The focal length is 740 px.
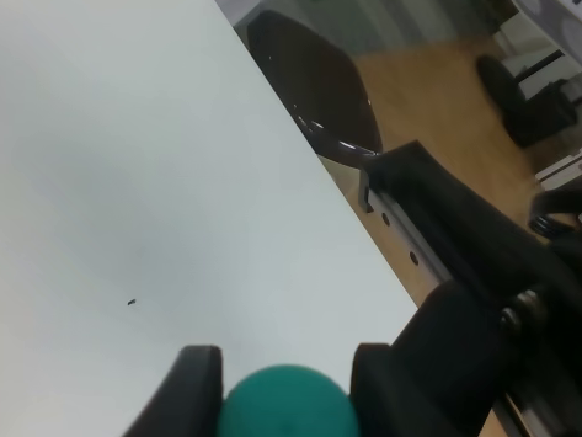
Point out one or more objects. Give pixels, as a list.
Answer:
- dark chair (315, 84)

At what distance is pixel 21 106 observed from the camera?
369 mm

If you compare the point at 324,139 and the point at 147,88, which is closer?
the point at 147,88

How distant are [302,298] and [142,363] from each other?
136 millimetres

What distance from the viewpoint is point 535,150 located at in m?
3.86

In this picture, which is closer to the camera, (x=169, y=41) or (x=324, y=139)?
(x=169, y=41)

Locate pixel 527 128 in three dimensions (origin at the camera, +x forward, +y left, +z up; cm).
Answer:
(381.2, -118.5, 45.1)

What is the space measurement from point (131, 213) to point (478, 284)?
0.24 meters

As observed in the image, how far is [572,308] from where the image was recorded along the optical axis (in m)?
0.17

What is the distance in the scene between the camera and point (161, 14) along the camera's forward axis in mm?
481

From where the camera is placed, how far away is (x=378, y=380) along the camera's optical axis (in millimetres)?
105

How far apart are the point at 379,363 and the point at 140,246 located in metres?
0.28

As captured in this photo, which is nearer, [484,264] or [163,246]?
[484,264]

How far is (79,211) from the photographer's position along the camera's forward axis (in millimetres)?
362

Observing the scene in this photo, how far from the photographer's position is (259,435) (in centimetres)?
10.4

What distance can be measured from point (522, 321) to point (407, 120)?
8.922 feet

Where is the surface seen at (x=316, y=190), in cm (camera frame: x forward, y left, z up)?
(51.7, -1.8, 2.0)

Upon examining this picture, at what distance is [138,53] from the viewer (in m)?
0.45
